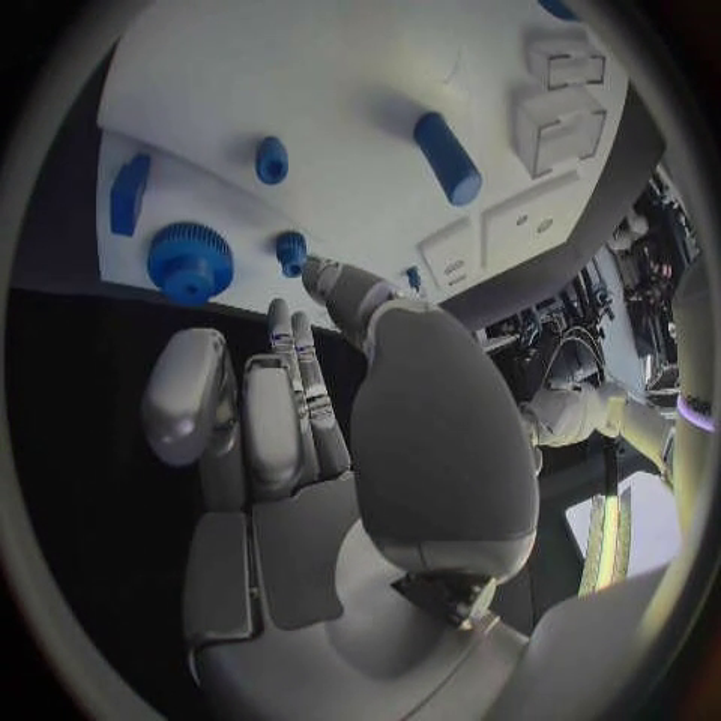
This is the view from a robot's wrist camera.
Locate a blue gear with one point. <188, 260>
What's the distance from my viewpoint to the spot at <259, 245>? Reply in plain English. 12.5 cm from the camera.
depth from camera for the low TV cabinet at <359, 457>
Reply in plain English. This image doesn't seem to have a low TV cabinet in it.
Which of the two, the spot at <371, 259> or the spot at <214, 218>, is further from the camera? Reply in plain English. The spot at <371, 259> is the more distant one.
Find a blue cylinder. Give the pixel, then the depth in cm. <448, 158>, 6.1 cm
